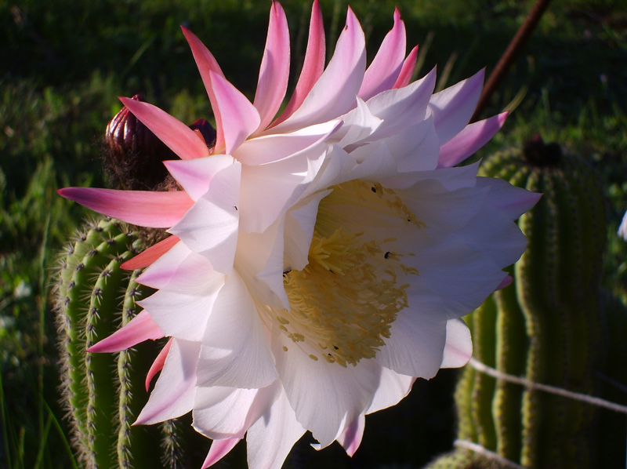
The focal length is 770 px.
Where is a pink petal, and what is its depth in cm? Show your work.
Pixel: (132, 205)
Opposite edges: (59, 194), (186, 211)
Size in pixels = √((186 − 59)² + (211 − 194)²) = 128 px
Physical size ≈ 4.3 cm
Depth = focal length × physical size ÷ size in pixels = 770 × 4.3 ÷ 128 = 25.9 cm
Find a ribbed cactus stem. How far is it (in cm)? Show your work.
Pixel: (74, 318)
Opposite edges: (86, 462), (88, 224)
Size in pixels = √((88 − 86)² + (462 − 224)²) = 238 px
Physical size ≈ 9.9 cm
Depth = focal length × physical size ÷ size in pixels = 770 × 9.9 ÷ 238 = 32.0 cm
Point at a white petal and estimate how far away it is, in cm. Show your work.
Pixel: (334, 81)
Opposite edges: (290, 131), (362, 30)
Size in pixels = √((362 − 290)² + (131 − 30)²) = 124 px
Physical size ≈ 4.3 cm
Depth = focal length × physical size ÷ size in pixels = 770 × 4.3 ÷ 124 = 26.7 cm
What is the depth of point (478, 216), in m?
0.294
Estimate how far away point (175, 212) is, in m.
0.261
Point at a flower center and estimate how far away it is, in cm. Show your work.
Pixel: (348, 278)
Opposite edges: (326, 360), (373, 184)
Size in pixels = √((373 − 326)² + (360 − 184)²) = 182 px
Physical size ≈ 7.1 cm
Depth = focal length × physical size ÷ size in pixels = 770 × 7.1 ÷ 182 = 30.0 cm
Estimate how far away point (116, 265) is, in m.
0.310
